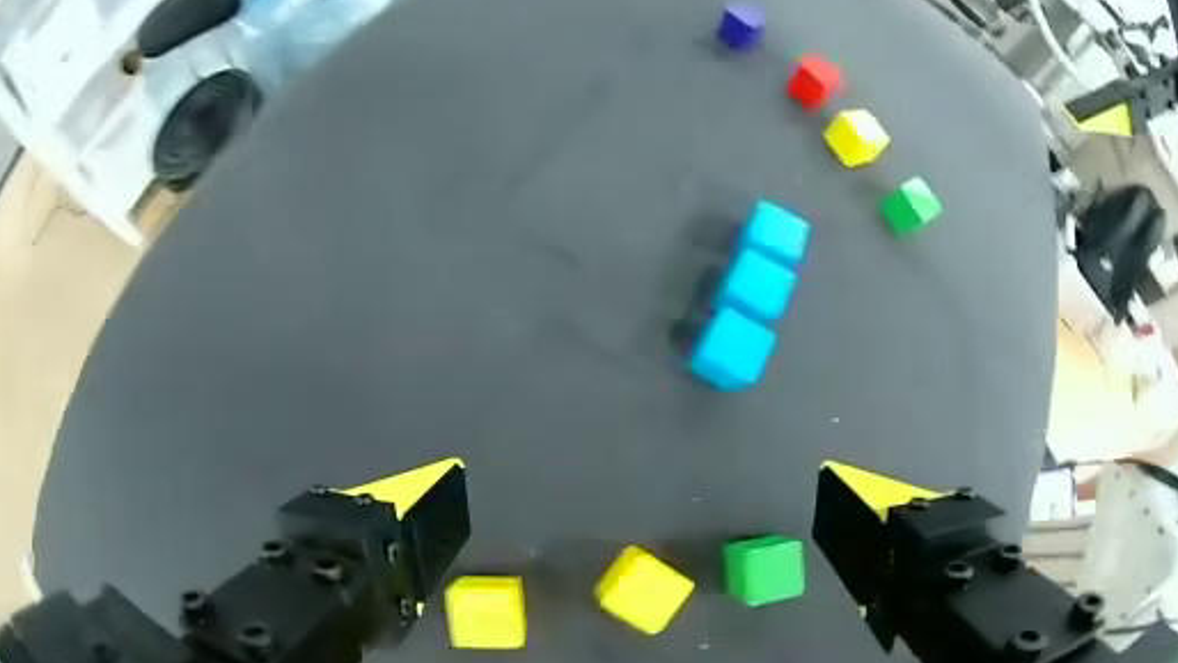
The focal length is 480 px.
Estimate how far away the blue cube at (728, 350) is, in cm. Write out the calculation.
True size ≈ 3.6 cm
Edge pixels: (701, 335), (761, 368)
Size in the image = sqrt((761 - 701)^2 + (368 - 335)^2) = 68 px
Distance from the camera = focal length * true size / size in the image = 480 * 3.6 / 68 = 25.4 cm
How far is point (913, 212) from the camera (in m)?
0.31
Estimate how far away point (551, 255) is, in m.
0.27
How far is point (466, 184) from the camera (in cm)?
27.7
